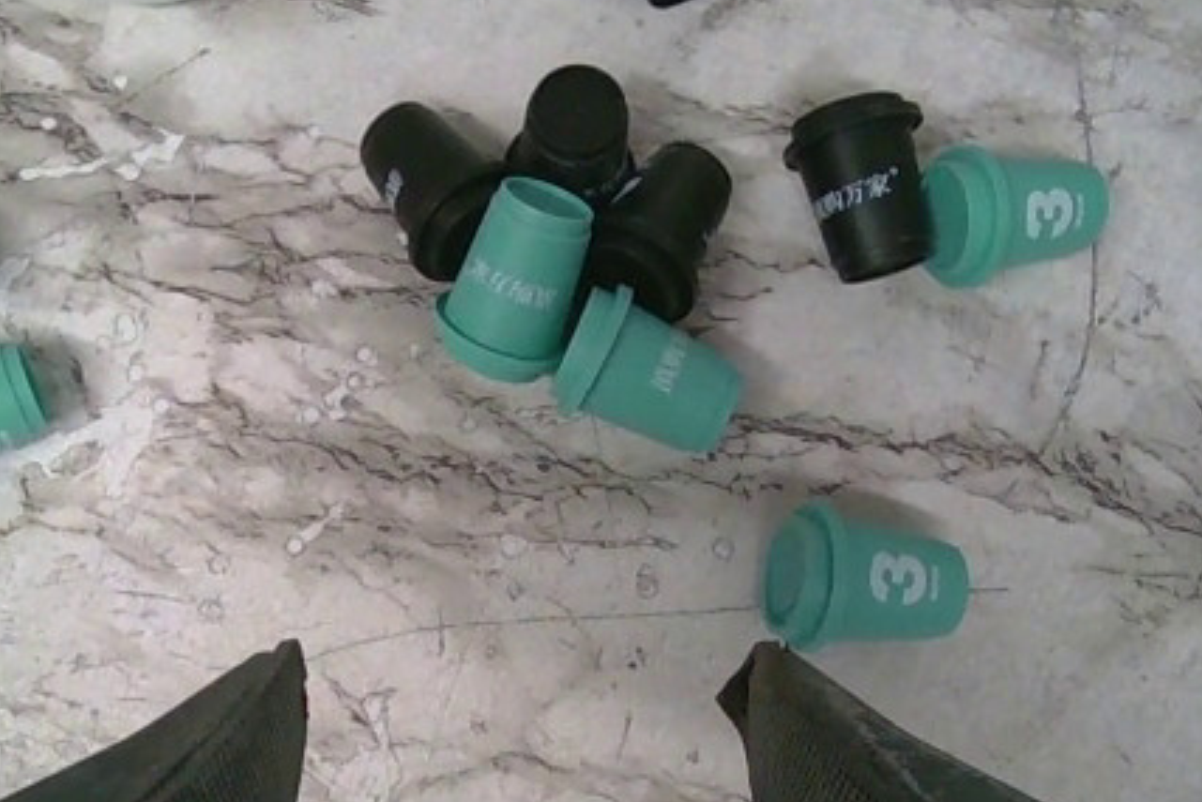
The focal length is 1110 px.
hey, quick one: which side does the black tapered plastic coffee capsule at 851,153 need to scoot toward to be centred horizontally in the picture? left
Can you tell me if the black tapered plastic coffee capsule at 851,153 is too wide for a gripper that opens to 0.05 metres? no
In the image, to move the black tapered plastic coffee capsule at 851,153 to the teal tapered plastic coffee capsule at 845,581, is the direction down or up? down
